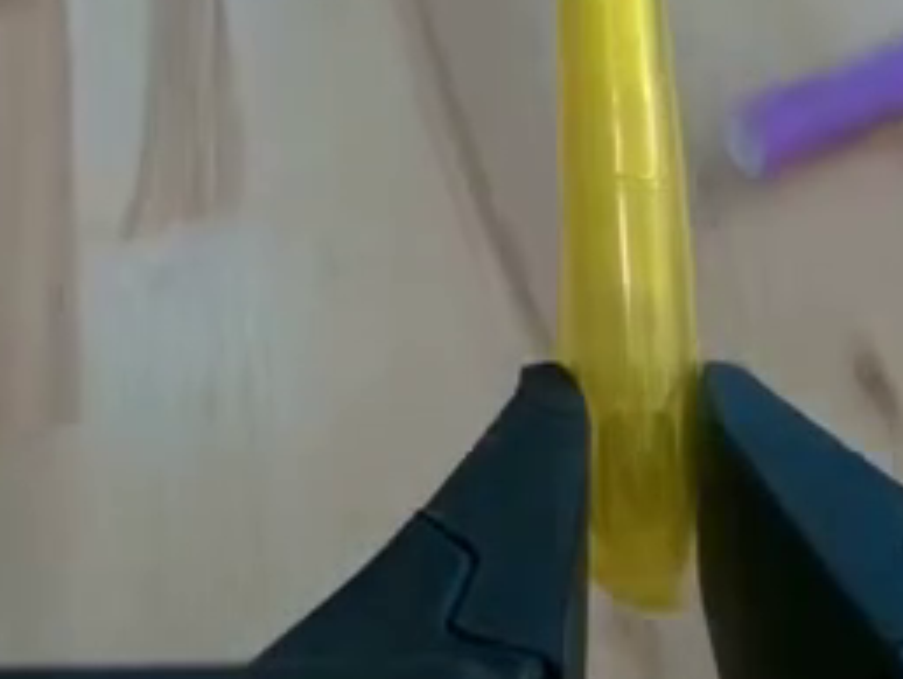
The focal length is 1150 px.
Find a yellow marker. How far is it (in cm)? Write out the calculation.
Pixel: (621, 138)
Opposite edges: (561, 175), (684, 175)
Size in the image = 684 - 561 = 123 px
Actual size ≈ 1.2 cm
Depth = focal length · actual size / size in the image = 1150 · 1.2 / 123 = 11.2 cm
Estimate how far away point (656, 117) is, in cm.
11.6
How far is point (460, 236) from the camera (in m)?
0.28
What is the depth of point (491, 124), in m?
0.30
